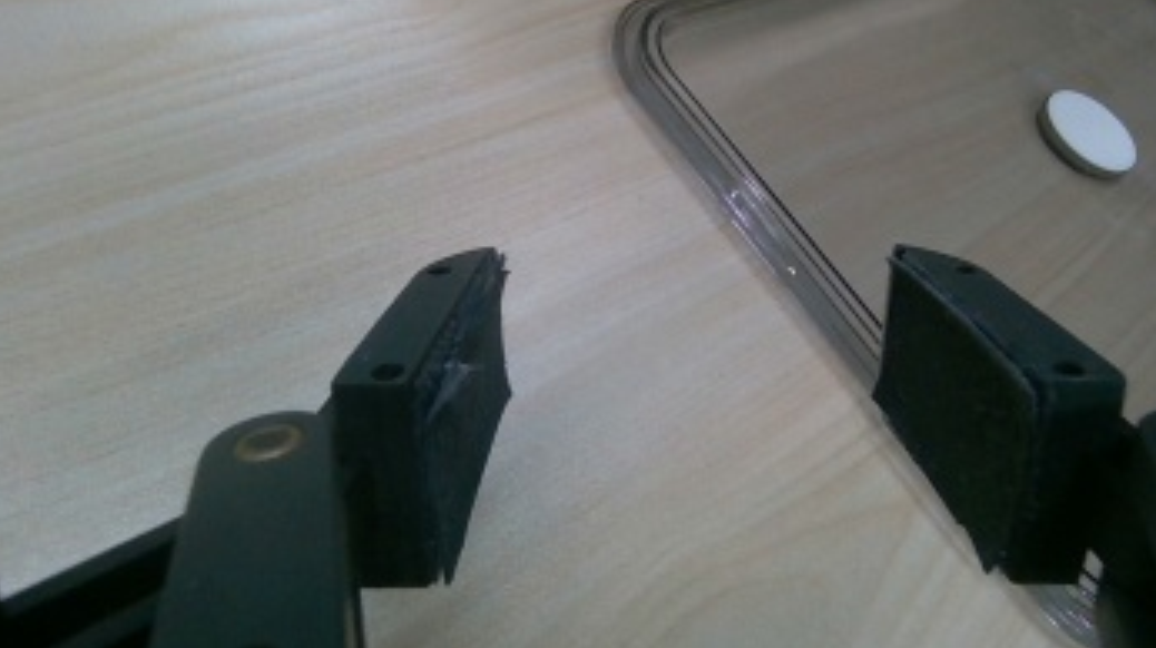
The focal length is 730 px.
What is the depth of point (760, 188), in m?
0.19
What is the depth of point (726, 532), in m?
0.14
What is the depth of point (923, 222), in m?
0.21
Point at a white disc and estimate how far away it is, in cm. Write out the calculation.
Position in the image: (1084, 131)
Edge pixels: (1050, 98), (1123, 171)
Span in pixels = sqrt((1123 - 1050)^2 + (171 - 98)^2) = 103 px
Real span ≈ 3.4 cm
Depth = focal length * real span / span in pixels = 730 * 3.4 / 103 = 24.1 cm
